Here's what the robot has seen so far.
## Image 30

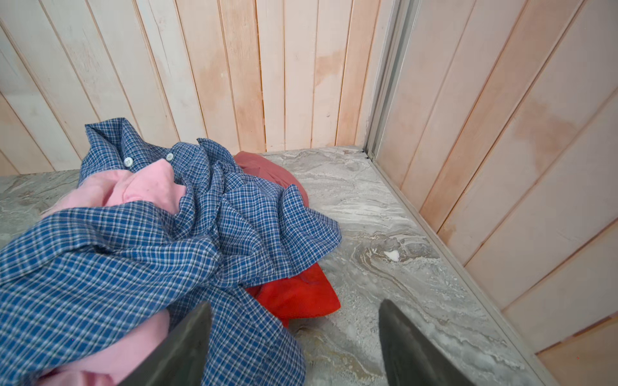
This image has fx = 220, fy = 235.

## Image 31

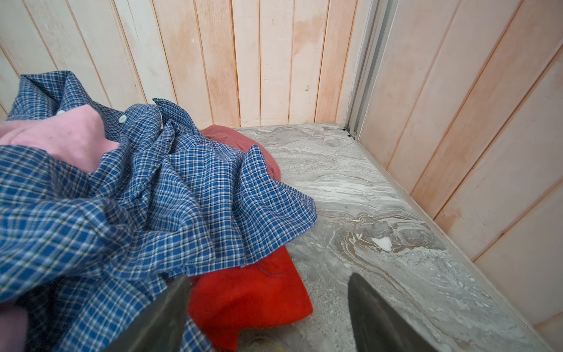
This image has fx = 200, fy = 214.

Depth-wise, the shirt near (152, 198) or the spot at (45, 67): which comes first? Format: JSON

{"result": "shirt near (152, 198)"}

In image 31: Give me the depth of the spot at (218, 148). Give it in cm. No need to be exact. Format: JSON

{"result_cm": 24}

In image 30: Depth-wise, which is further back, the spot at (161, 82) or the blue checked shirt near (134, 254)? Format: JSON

{"result": "spot at (161, 82)"}

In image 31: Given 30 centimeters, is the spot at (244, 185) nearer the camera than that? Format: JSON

{"result": true}

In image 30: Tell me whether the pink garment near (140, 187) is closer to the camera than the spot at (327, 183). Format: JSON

{"result": true}

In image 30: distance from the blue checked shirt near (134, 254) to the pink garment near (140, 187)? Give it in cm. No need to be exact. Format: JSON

{"result_cm": 8}

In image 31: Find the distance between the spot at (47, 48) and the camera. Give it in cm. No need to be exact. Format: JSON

{"result_cm": 36}

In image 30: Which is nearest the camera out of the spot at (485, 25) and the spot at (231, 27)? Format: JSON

{"result": "spot at (485, 25)"}

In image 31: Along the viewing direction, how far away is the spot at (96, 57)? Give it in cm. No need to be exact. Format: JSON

{"result_cm": 38}

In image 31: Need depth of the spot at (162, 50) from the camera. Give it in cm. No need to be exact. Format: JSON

{"result_cm": 38}

